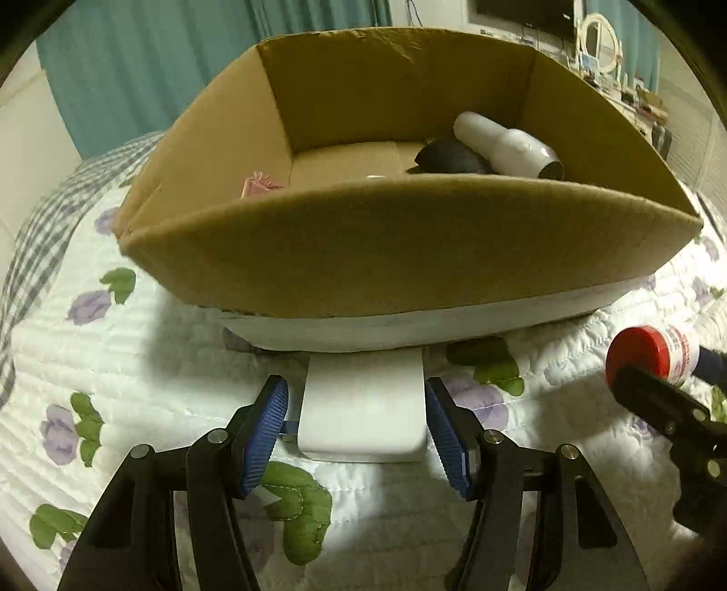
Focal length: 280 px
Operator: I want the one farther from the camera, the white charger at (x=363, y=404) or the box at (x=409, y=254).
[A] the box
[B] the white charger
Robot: B
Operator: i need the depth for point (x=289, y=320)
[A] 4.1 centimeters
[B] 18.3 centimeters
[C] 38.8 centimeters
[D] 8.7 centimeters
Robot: D
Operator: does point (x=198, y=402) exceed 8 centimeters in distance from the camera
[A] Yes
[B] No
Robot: A
